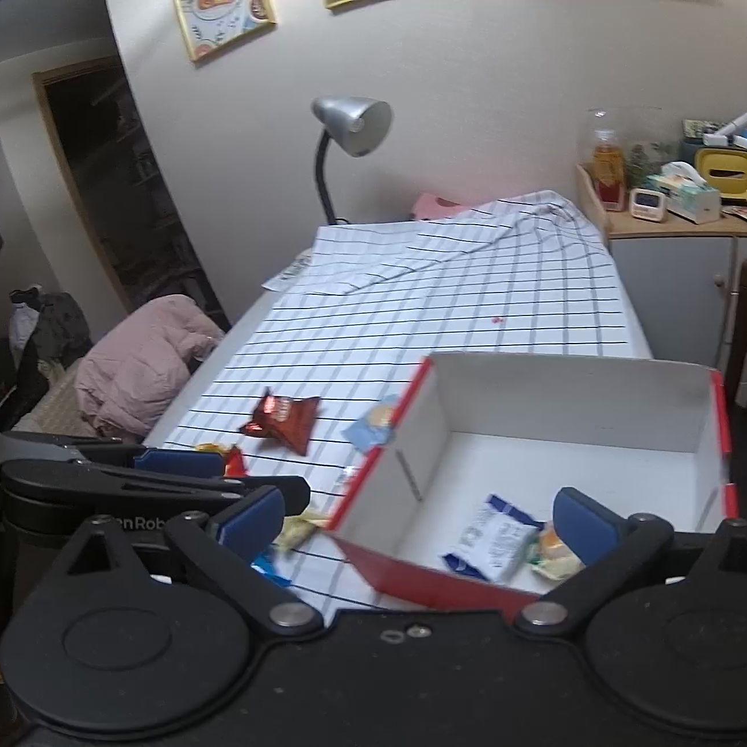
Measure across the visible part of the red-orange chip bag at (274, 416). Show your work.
Actual size ≈ 8.1 cm
Edges: (253, 411), (313, 427)
Size in the image = √((313 − 253)² + (427 − 411)²) = 62 px
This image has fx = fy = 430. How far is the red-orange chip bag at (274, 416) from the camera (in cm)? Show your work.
Depth = focal length × actual size ÷ size in the image = 430 × 8.1 ÷ 62 = 56.2 cm
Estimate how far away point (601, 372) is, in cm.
36.3
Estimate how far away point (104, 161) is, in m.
2.359
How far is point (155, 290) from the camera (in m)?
3.123
